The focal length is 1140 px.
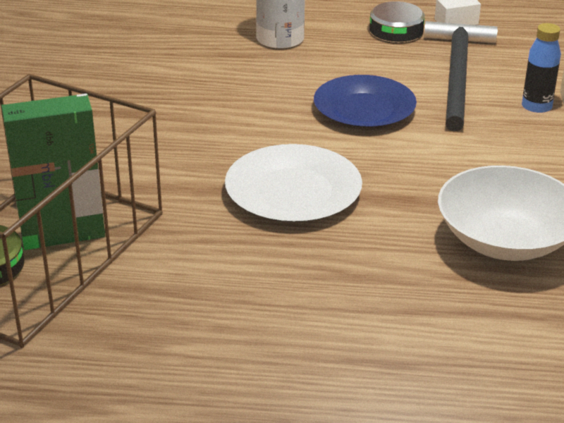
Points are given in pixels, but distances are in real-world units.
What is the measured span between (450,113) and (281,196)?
0.937 feet

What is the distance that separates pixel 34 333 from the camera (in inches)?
47.35

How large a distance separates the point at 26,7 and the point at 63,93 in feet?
0.984

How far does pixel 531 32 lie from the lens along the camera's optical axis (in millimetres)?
1797

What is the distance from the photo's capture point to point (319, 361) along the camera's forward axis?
117.9 centimetres

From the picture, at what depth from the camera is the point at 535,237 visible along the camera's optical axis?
1.349 m

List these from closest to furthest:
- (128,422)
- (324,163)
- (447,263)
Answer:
(128,422), (447,263), (324,163)

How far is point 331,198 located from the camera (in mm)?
1409

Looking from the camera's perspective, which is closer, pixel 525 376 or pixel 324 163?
pixel 525 376

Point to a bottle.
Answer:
[542,70]

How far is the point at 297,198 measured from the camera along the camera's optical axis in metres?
1.412

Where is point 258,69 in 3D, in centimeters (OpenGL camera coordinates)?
(-3.5, 21.1, -169.1)

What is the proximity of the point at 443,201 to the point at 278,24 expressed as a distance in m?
0.499

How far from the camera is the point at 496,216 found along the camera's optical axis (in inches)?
54.41

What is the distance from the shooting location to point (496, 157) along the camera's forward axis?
1.498 meters

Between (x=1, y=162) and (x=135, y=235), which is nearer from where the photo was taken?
(x=135, y=235)

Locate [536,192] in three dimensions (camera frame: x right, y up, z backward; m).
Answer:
(0.309, 0.023, -1.382)

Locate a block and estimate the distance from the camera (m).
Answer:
(457,11), 1.790 m

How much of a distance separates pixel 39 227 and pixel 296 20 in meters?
0.691
